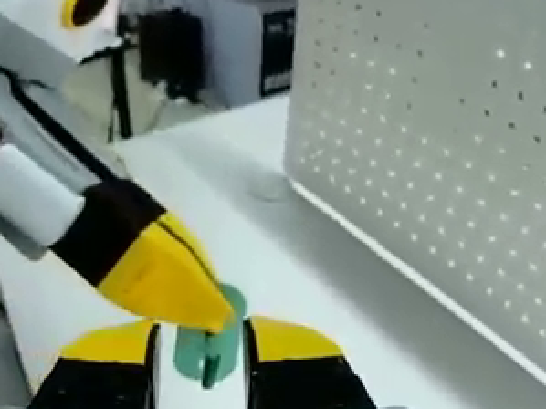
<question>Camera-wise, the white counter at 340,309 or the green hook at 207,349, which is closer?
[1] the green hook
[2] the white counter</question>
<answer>1</answer>
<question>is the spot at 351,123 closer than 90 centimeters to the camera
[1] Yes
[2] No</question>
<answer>1</answer>
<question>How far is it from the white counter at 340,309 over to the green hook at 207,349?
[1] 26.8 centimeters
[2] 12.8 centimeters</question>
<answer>1</answer>
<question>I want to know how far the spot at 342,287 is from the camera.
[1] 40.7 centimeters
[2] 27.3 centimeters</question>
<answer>1</answer>
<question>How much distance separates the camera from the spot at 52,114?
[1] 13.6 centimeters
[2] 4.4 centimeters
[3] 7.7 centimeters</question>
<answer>1</answer>
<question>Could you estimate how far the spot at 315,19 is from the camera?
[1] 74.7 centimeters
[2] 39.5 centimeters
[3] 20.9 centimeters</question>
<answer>2</answer>
